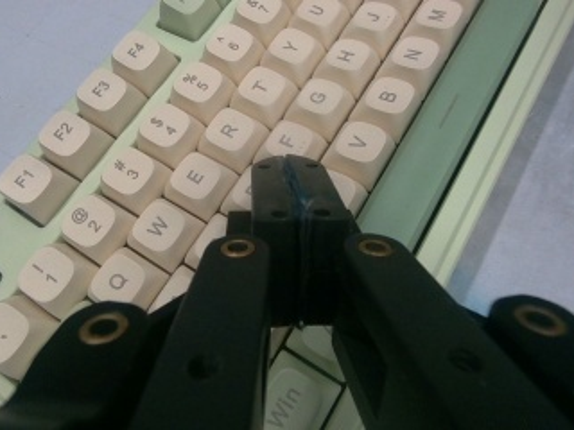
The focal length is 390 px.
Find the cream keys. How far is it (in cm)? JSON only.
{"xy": [189, 126], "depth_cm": 12.4}
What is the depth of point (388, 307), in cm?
6.2
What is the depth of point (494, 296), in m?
0.12
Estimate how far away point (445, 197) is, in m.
0.11
